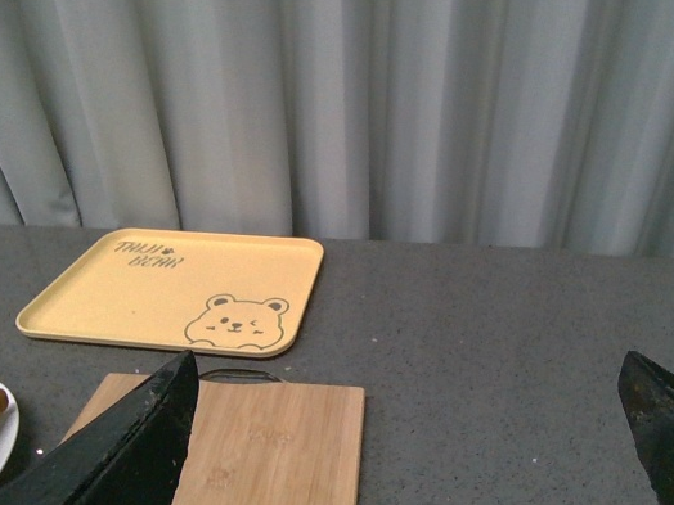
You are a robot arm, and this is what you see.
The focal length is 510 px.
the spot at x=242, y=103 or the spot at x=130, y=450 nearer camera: the spot at x=130, y=450
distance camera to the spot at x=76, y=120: 679 millimeters
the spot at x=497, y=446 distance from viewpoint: 417 millimeters
